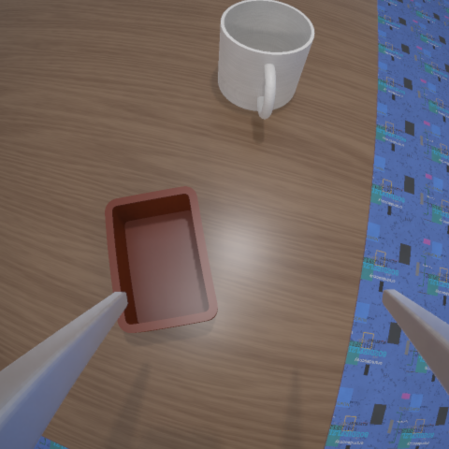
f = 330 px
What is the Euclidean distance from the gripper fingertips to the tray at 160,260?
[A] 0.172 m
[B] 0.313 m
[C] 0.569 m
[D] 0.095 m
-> [A] 0.172 m
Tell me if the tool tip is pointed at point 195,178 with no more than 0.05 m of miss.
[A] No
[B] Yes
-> [A] No
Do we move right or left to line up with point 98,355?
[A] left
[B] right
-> [A] left
